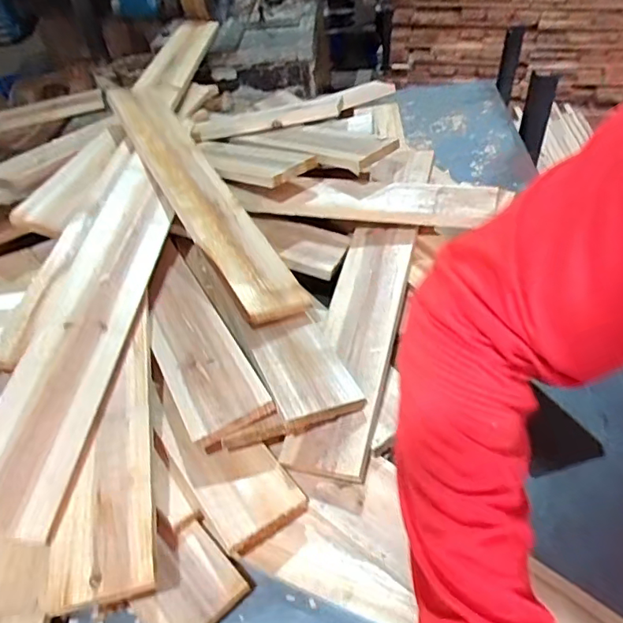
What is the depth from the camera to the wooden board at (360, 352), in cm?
56.1
